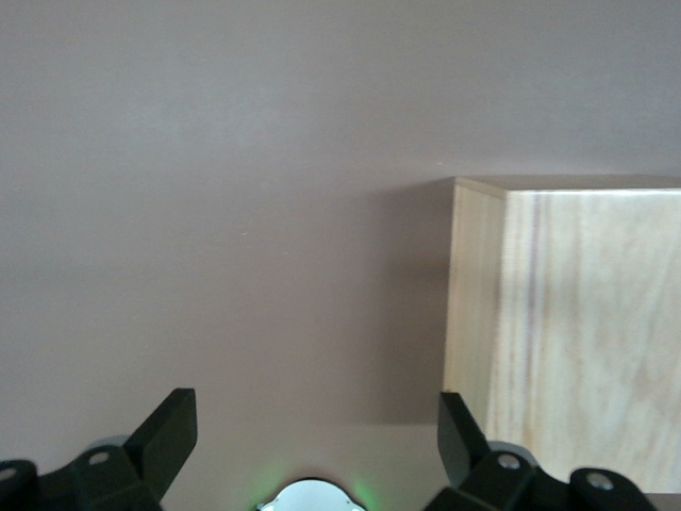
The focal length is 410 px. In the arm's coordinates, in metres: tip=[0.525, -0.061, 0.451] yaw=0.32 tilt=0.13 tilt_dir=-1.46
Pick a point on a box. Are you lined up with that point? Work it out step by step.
Box: pixel (563, 319)
Where the gripper would land: (345, 235)
Error right in the image ~ 0.222 m
Error up in the image ~ -0.056 m
Image right, in the arm's axes = (cos(yaw), sin(yaw)) = (cos(0.32), sin(0.32)) = (0.949, 0.315)
Image up, in the arm's axes = (-sin(yaw), cos(yaw)) = (-0.315, 0.949)
Move = error right * image right + error up * image up = 0.222 * (0.949, 0.315) + (-0.056) * (-0.315, 0.949) = (0.228, 0.017) m
New position = tip + move = (0.525, -0.061) + (0.228, 0.017) = (0.753, -0.044) m
Length of the move = sqrt(0.228**2 + 0.017**2) = 0.229 m
Lined up (within 0.02 m)? 0.229 >= 0.02, so no
